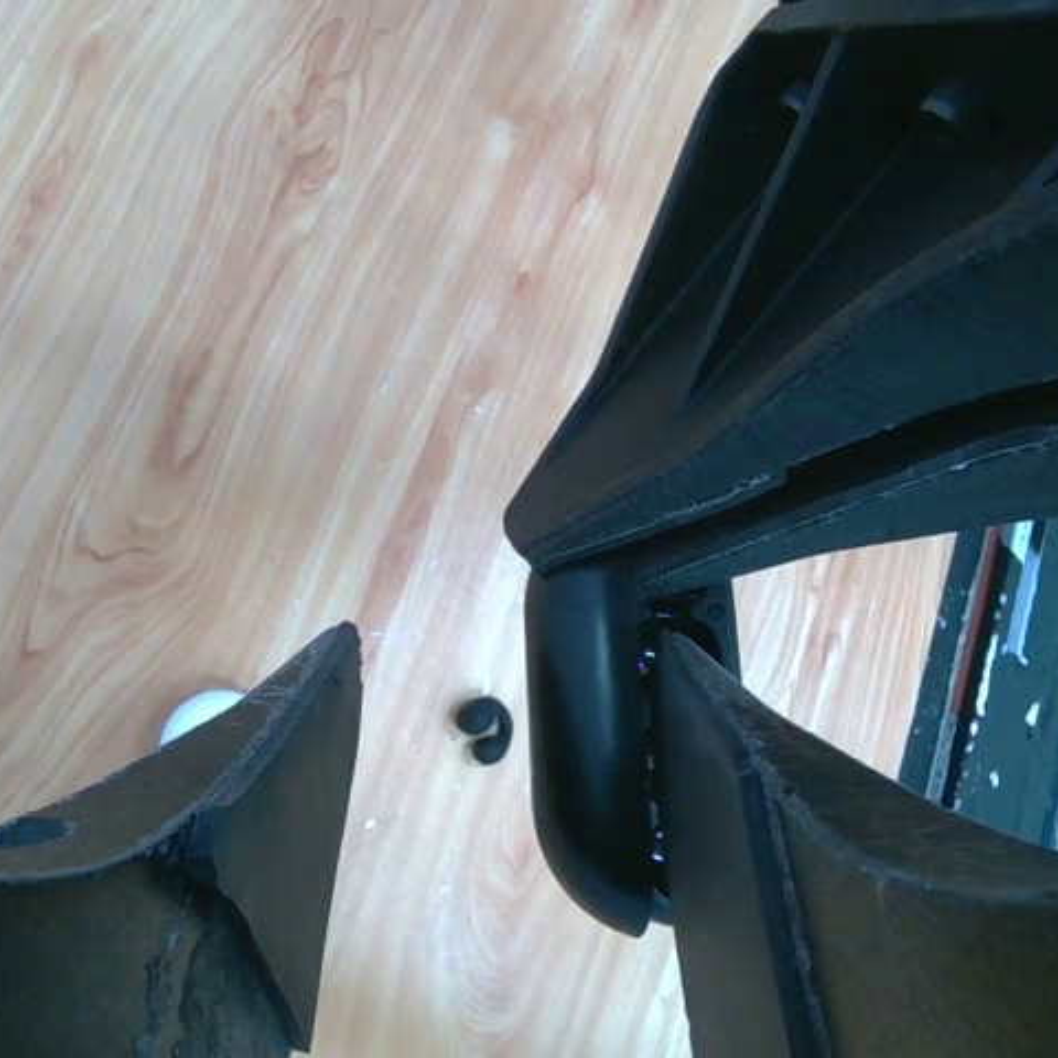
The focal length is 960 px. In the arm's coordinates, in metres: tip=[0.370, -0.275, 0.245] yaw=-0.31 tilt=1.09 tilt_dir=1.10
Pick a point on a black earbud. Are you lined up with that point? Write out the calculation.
Black earbud: pixel (479, 715)
Where the gripper would land if it went straight down: (504, 649)
Offset right in the picture ≈ 0.063 m, ignoring height (the point only appears left of the landing spot because of the viewpoint)
Offset up in the picture ≈ -0.011 m
Picture right, in the arm's axes = (cos(yaw), sin(yaw)) = (cos(-0.31), sin(-0.31)) = (0.952, -0.305)
Picture up, in the arm's axes = (-sin(yaw), cos(yaw)) = (0.305, 0.952)
Move = offset right * picture right + offset up * picture up = 0.063 * (0.952, -0.305) + (-0.011) * (0.305, 0.952) = (0.057, -0.030) m
Target = tip + move = (0.370, -0.275) + (0.057, -0.030) = (0.427, -0.305) m
Length of the move = sqrt(0.057^2 + (-0.030)^2) = 0.064 m
Lined up (within 0.02 m)? 0.064 >= 0.02, so no
